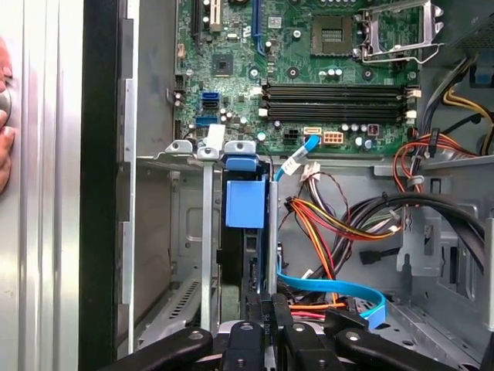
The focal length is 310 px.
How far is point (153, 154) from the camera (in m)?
0.265
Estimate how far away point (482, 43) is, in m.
0.264
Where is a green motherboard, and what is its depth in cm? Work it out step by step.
Pixel: (273, 69)
Endpoints: (175, 77), (417, 77)
Span in pixels = 417 - 175 = 242 px
Real span ≈ 24.4 cm
Depth = focal length × real span / span in pixels = 310 × 24.4 / 242 = 31.3 cm
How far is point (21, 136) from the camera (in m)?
0.339
